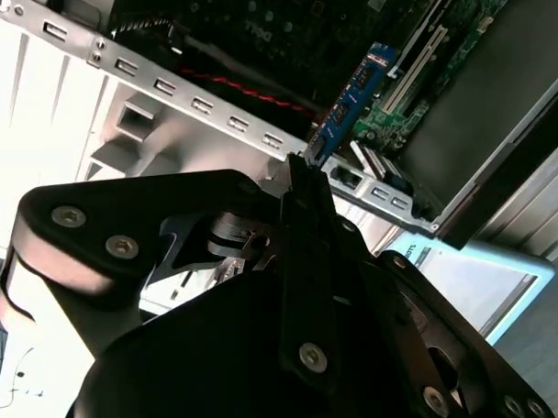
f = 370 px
**Depth comparison between the point at x=335, y=257 and the point at x=457, y=202: which is farther?**
The point at x=457, y=202, it's more distant.

**Can you tell how far the point at x=6, y=294 is from the camera (mm)? Roughly is fine.**
It's roughly 81 mm from the lens.

**Order the point at x=273, y=148 and the point at x=23, y=86 by distance to the camera: which is closest?**
Looks like the point at x=273, y=148.

